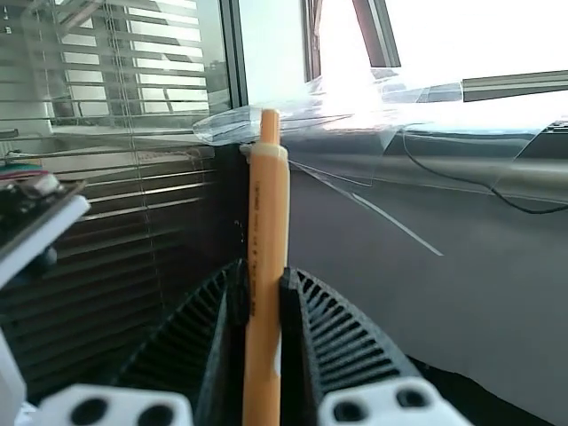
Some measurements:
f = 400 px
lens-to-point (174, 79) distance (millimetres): 608
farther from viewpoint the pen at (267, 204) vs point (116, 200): point (116, 200)
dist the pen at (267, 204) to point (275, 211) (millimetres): 4
